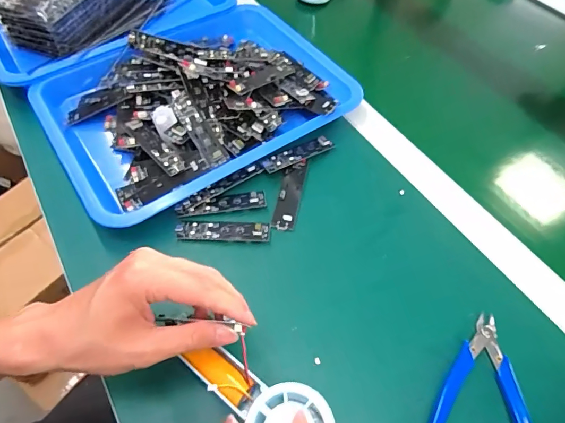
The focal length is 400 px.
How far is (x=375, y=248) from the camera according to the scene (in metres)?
0.397

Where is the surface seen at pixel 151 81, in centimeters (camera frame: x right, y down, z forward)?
(-14.7, -14.6, 44.6)

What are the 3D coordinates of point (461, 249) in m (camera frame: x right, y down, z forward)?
(0.176, 0.037, 0.391)

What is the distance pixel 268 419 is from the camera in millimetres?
262

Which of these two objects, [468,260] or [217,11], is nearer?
[468,260]

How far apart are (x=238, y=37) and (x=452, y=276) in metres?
0.435

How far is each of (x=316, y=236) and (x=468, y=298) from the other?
0.150 meters

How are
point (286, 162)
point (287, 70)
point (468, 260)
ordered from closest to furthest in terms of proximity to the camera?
point (468, 260)
point (286, 162)
point (287, 70)

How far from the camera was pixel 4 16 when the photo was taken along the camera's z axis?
50.5cm

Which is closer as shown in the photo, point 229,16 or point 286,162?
point 286,162

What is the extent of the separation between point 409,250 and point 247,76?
27.7 cm

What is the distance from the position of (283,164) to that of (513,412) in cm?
29.8

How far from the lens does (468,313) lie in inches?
14.01

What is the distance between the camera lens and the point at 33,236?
0.638 m

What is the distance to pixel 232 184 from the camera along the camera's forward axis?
42.7 cm

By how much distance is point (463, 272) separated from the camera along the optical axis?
0.377 m

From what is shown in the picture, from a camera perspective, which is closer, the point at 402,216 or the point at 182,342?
the point at 182,342

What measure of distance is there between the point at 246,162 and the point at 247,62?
159 millimetres

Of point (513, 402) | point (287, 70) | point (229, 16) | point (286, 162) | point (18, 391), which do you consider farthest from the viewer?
point (18, 391)

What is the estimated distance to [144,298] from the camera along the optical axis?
25.2cm

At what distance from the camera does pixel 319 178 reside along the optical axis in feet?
1.442

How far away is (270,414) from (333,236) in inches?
7.28

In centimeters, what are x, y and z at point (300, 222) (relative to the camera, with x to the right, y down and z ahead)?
(1.9, 1.0, 40.9)
